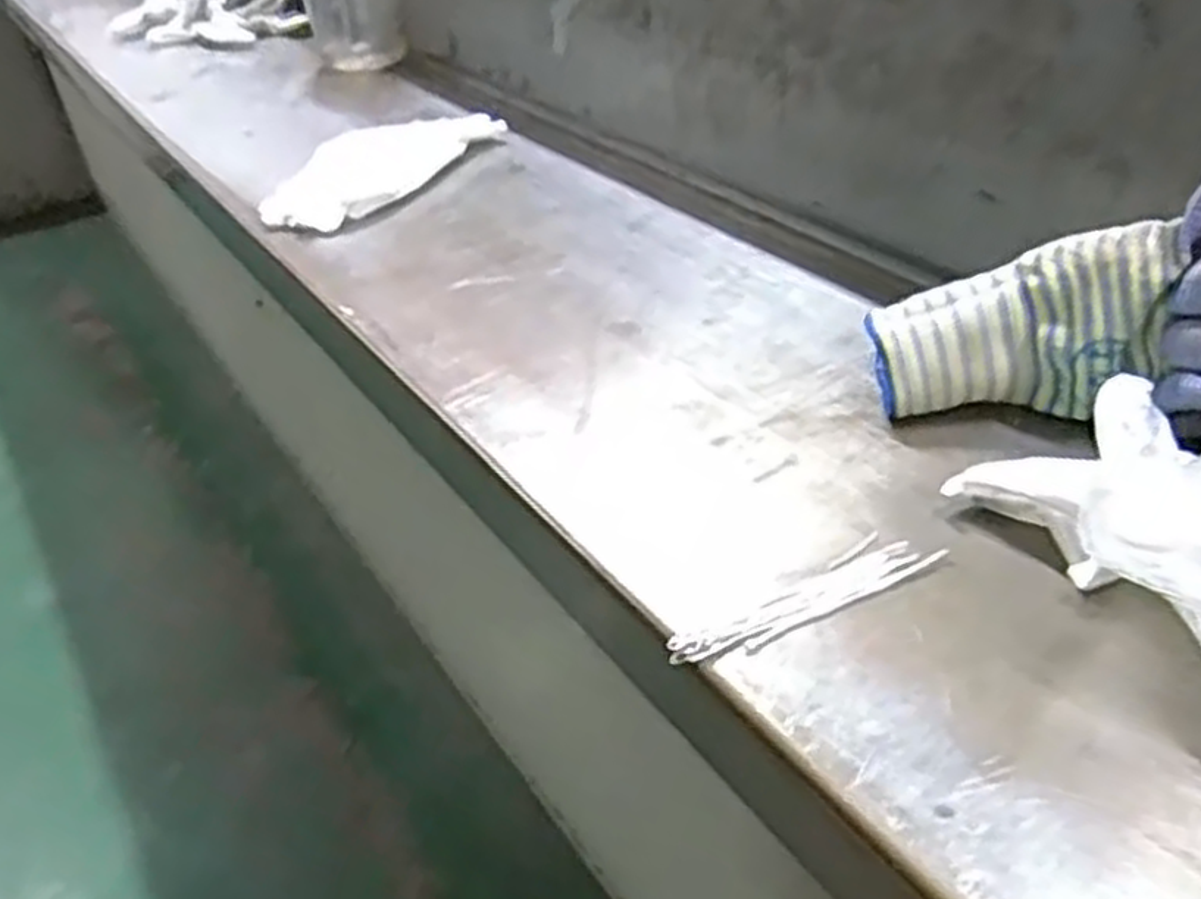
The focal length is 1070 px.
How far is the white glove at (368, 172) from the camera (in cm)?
77.9
